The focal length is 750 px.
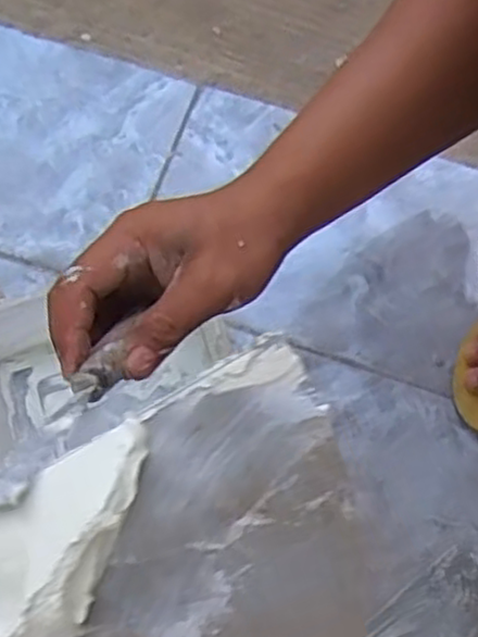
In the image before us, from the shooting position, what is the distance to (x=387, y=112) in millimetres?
417

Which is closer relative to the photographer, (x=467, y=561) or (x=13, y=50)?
(x=467, y=561)

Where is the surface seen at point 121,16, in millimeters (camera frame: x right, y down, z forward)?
(-111, -291, 759)

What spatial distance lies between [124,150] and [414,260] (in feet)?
0.88

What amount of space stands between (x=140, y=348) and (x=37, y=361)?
0.26 metres

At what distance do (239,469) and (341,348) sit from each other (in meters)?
0.33

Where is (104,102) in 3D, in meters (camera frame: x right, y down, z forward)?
(-0.115, -0.188, 0.686)

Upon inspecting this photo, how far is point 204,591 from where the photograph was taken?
29.3 centimetres

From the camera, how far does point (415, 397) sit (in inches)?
23.18

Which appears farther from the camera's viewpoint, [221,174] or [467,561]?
[221,174]

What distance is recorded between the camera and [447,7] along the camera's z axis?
1.332 feet

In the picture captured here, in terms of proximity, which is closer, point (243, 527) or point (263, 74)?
point (243, 527)

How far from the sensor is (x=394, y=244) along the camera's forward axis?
630 mm

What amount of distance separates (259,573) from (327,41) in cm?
58.6

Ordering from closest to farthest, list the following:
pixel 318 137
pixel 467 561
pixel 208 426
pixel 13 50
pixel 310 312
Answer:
pixel 208 426
pixel 318 137
pixel 467 561
pixel 310 312
pixel 13 50

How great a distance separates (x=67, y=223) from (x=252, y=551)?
429 millimetres

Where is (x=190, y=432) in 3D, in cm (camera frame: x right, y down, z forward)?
(-1.7, 4.4, 28.6)

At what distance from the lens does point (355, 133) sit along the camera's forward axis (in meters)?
0.41

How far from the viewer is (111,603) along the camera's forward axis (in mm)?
293

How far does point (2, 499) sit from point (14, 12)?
59.2cm

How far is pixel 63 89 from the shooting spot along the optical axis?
2.268 feet

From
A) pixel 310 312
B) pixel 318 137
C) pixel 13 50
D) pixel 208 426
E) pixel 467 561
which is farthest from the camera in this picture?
pixel 13 50

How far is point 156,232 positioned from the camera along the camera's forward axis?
37.7 centimetres
